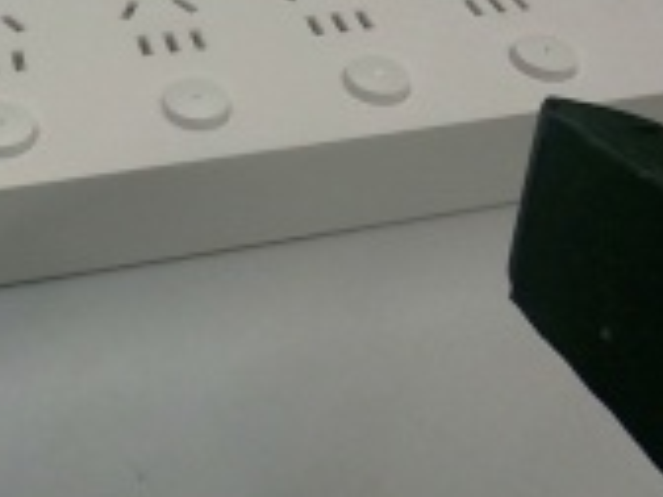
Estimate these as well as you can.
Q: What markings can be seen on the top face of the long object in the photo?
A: Groups of short dark slots
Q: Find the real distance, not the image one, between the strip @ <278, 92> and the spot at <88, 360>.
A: 0.072 m.
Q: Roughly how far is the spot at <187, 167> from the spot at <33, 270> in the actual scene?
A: 0.041 m.
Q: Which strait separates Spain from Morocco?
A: The Strait of Gibraltar
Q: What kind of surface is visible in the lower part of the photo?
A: It is a plain, smooth, light grey surface.
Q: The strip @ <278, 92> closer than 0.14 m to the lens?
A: No.
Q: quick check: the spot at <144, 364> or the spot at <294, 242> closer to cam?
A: The spot at <144, 364>.
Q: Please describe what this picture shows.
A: A white power strip with slotted sockets and round white buttons lies on a light grey surface, with a dark gripper finger at the right edge.
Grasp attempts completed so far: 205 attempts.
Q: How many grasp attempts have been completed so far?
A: A total of 205 grasp attempts have been completed so far.
